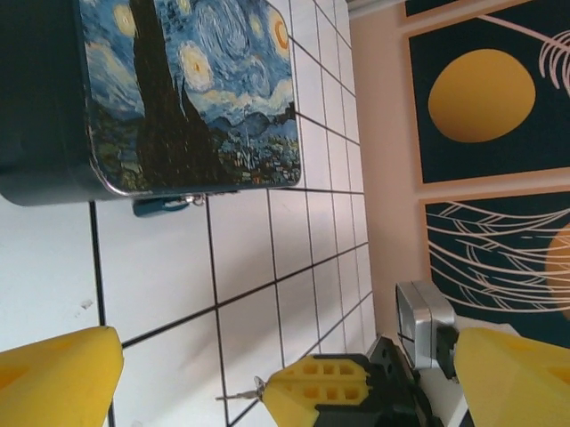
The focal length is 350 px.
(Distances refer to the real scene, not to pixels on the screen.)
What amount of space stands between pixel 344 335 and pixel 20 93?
0.517 metres

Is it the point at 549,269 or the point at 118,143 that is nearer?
the point at 118,143

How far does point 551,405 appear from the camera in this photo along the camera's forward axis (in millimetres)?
62

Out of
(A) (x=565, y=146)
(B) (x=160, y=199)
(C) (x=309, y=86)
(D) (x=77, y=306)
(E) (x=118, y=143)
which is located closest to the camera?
(E) (x=118, y=143)

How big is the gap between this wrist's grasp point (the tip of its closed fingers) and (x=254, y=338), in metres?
0.250

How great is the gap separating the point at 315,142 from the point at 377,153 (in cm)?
28.9

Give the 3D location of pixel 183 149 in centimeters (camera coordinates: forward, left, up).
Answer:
(15.9, 4.5, 3.0)

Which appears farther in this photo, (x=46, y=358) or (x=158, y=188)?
(x=158, y=188)

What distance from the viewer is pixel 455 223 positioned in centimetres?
69.4

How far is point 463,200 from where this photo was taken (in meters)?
0.686

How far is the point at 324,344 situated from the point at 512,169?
1.586ft

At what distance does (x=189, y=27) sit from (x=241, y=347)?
25.2cm

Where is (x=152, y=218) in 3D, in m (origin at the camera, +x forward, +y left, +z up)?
(0.234, 0.087, -0.002)

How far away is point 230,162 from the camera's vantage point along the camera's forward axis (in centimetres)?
19.0

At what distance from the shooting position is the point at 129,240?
0.217 metres

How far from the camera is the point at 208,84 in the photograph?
7.03 inches

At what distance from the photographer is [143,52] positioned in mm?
143

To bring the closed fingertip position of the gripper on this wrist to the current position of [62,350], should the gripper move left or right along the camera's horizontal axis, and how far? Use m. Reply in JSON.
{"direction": "left", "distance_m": 0.049}

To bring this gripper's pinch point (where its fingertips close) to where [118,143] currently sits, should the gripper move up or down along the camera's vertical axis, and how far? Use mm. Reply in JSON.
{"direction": "up", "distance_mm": 61}

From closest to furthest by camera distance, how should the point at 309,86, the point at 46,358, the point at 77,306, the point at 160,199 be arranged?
the point at 46,358 < the point at 77,306 < the point at 160,199 < the point at 309,86

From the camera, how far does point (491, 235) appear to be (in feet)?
2.192

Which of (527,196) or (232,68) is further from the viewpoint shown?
(527,196)

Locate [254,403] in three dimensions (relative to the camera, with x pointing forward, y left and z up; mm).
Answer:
(319, 26, -171)

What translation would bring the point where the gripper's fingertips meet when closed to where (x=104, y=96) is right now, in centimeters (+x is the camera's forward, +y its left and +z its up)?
(3.2, 6.6, 7.7)

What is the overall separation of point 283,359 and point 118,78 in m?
0.325

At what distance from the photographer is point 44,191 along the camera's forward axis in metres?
0.146

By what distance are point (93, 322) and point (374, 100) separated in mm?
703
